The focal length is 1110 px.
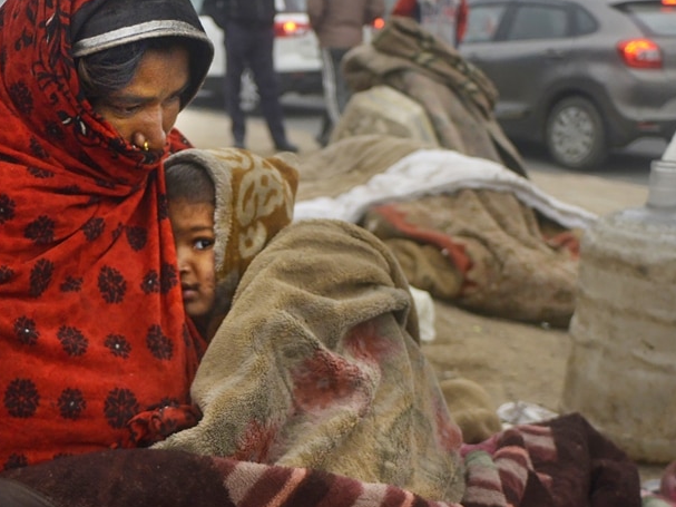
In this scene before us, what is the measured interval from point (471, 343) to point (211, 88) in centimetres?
916

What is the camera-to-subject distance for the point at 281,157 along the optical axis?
2.76m

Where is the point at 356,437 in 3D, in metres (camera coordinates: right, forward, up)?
(0.04, 2.08, -0.35)

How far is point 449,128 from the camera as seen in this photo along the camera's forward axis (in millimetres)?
6774

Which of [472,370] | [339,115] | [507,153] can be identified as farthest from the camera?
[339,115]

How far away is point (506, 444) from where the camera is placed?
265cm

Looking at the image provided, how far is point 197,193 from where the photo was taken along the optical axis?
2249 millimetres

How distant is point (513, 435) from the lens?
2696 mm

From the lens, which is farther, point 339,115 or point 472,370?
point 339,115

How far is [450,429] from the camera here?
2.47 meters

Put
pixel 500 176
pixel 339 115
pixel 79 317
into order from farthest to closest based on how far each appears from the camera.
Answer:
1. pixel 339 115
2. pixel 500 176
3. pixel 79 317

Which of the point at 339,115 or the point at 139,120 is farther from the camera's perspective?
the point at 339,115

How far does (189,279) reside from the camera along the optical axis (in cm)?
222

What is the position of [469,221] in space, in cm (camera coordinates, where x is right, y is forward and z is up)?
(64, 537, 16)

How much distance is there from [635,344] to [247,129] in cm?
809

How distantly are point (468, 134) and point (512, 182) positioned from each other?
4.31 ft

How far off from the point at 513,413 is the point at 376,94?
3480 millimetres

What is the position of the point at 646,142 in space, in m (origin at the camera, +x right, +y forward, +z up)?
(3.23, 11.44, 1.17)

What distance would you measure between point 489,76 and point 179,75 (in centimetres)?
856

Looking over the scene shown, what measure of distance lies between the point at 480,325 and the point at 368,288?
300cm

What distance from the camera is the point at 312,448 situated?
1.96 metres

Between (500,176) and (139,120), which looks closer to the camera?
(139,120)

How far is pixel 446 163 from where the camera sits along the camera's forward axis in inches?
221
